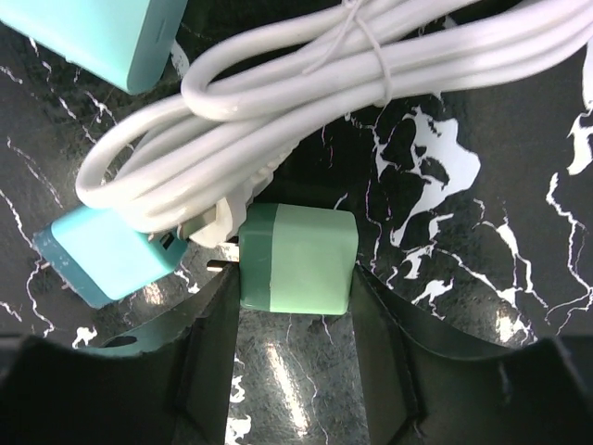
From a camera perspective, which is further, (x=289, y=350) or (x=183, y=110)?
(x=289, y=350)

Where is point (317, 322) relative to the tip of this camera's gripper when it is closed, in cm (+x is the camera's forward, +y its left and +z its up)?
(3.6, -1.1, -2.9)

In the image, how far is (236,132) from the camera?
0.103 meters

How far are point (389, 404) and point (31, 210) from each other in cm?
17.6

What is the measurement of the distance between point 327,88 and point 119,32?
0.210 ft

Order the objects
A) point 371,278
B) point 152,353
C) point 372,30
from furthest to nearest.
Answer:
point 371,278 > point 372,30 > point 152,353

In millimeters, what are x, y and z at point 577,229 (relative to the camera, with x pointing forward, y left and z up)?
(151, -117, -1)

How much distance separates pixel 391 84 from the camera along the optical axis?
104 millimetres

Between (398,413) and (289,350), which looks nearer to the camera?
(398,413)

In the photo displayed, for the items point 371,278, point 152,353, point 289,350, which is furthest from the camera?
point 289,350

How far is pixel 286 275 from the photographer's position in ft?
0.457

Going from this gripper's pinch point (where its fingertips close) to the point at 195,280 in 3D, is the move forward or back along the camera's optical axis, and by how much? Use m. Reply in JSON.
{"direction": "forward", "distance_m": 0.030}

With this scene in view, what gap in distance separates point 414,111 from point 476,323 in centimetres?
10.9

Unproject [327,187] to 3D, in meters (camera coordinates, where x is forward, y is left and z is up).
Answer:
(0.152, -0.011, 0.016)

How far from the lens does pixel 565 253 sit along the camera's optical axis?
0.157 metres

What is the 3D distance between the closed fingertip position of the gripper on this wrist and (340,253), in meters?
0.023

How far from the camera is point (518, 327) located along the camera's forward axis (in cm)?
17.7

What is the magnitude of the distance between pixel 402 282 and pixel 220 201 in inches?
3.75

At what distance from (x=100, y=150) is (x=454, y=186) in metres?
0.134

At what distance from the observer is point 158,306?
0.618 ft

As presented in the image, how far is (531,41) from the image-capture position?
97 mm

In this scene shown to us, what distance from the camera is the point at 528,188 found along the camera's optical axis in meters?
0.145

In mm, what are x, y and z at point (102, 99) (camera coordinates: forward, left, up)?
(142, 78, 50)

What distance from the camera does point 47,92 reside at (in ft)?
0.467

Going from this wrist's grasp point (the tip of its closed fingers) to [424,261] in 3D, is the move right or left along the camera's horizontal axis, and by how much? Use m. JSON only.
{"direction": "right", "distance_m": 0.058}

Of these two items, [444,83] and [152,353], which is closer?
[152,353]

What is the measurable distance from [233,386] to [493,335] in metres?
0.144
